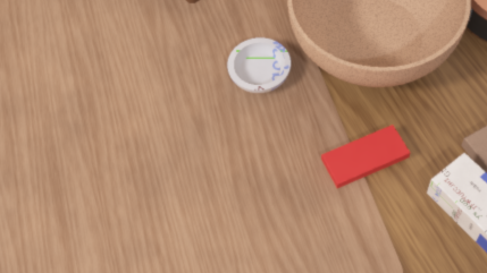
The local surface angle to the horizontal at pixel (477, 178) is 0 deg.
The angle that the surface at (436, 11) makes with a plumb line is 42 deg.
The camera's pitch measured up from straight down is 29 deg.
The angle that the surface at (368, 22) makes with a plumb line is 90 deg.
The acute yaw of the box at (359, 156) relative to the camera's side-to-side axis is 23 deg.
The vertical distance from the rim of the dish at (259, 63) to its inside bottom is 1 centimeter.
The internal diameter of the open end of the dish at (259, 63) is 4 centimeters.
